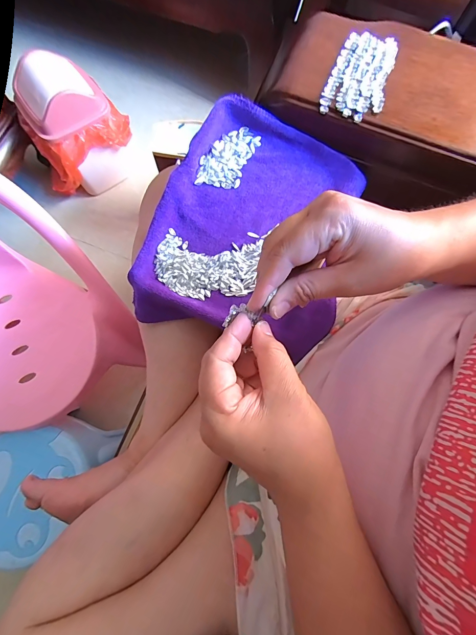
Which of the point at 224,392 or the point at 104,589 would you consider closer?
the point at 224,392

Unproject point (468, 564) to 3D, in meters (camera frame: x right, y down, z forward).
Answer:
(0.107, 0.115, 0.135)

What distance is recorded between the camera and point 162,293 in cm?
31.3

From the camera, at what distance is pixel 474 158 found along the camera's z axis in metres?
0.309

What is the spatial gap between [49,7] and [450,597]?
153.1cm

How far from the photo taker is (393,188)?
0.374 meters

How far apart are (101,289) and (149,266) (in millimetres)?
363

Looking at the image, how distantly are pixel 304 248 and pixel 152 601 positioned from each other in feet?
1.014

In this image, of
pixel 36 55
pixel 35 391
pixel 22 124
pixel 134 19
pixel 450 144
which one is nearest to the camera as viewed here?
pixel 450 144

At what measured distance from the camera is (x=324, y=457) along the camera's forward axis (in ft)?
0.538

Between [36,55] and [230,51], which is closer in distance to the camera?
[36,55]

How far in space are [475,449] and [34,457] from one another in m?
0.743

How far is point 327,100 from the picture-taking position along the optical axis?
31.2 cm

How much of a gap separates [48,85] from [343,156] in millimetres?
792

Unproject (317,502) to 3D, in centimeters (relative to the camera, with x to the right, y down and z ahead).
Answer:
(4.4, 10.2, 16.2)

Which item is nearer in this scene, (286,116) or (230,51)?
(286,116)

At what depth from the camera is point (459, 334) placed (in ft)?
0.718

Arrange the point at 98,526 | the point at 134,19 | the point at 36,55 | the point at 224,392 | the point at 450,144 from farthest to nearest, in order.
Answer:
the point at 134,19 → the point at 36,55 → the point at 450,144 → the point at 98,526 → the point at 224,392

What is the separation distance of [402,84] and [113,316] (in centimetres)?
63.2

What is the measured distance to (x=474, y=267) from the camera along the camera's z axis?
8.78 inches

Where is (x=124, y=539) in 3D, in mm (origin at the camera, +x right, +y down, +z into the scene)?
(-105, 205, 272)

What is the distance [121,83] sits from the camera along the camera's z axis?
3.595 ft

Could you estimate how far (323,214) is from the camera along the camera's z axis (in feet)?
0.587
